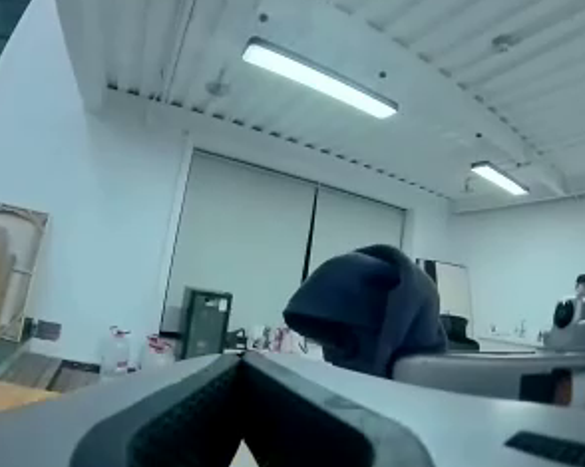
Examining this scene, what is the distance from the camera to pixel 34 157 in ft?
7.49

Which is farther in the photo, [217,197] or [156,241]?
[217,197]

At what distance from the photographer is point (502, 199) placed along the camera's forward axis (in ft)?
14.53

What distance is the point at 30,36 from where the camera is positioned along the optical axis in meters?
2.20

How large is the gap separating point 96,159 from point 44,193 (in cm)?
63.8

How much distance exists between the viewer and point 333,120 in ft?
10.08

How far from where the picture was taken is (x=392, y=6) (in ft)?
5.11

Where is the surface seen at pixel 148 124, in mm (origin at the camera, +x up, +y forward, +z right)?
(1209, 2919, -1570)

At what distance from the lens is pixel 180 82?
99.90 inches

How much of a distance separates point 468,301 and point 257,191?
3786 mm

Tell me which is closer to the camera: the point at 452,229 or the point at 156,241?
the point at 156,241

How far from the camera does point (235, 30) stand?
1853 millimetres

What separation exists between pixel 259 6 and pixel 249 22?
0.41m

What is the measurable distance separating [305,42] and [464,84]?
4.453 feet

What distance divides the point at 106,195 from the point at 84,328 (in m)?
1.37

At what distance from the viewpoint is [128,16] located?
1.65 metres

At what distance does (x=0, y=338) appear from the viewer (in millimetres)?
1816

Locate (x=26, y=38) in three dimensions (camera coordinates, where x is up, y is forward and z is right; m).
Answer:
(2.218, 2.176, -2.955)

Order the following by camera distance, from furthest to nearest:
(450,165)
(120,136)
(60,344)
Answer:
(450,165)
(120,136)
(60,344)

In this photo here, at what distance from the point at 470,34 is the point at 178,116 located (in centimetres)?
283.8

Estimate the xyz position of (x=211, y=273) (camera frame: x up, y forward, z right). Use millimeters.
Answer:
(-463, 3315, -903)

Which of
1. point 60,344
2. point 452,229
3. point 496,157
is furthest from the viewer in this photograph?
point 452,229
